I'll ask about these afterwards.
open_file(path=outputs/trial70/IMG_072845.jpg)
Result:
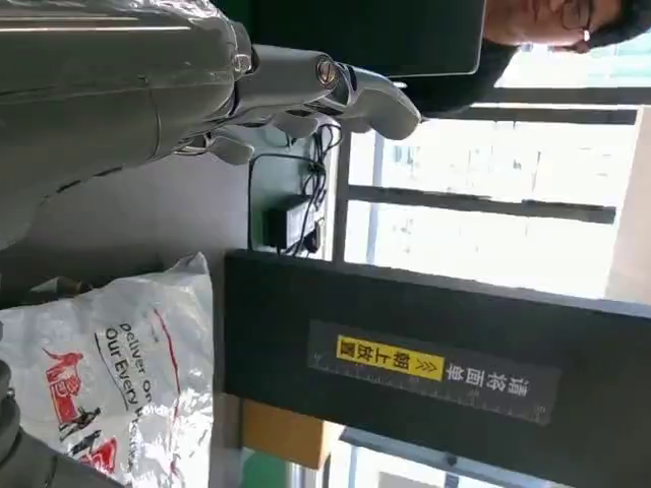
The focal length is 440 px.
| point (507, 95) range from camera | 1.85 m |
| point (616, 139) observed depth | 1.74 m |
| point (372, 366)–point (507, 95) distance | 1.80 m |
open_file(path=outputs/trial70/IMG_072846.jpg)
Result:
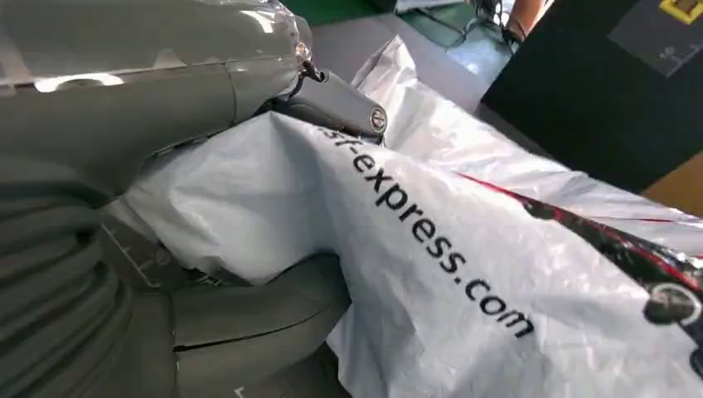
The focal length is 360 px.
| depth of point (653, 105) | 0.23 m |
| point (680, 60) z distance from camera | 0.21 m |
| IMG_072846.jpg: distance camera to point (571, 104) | 0.25 m |
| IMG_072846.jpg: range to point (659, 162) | 0.23 m |
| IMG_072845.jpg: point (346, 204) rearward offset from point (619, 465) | 1.93 m |
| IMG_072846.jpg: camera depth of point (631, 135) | 0.24 m |
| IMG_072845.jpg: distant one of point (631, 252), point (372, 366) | point (631, 252) |
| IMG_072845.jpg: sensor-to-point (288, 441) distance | 0.47 m |
